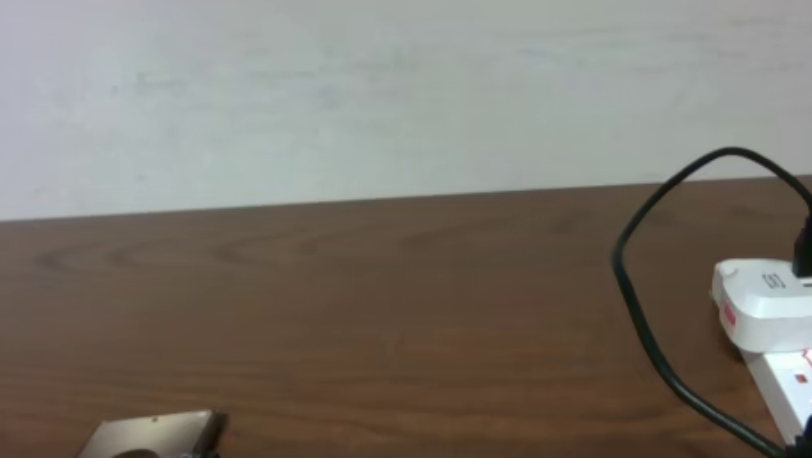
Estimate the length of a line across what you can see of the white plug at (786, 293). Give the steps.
True span: about 5.2 cm
Opposite edges: (786, 262), (786, 350)
Span in the image = 350 - 262 = 88 px
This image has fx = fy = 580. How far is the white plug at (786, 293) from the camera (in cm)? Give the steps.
Distance from the camera = focal length * true span / span in the image = 580 * 5.2 / 88 = 34.3 cm
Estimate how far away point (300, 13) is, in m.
0.541
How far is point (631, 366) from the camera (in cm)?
36.1
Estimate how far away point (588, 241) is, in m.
0.501
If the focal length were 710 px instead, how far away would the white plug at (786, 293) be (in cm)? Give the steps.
Distance from the camera = focal length * true span / span in the image = 710 * 5.2 / 88 = 42.0 cm
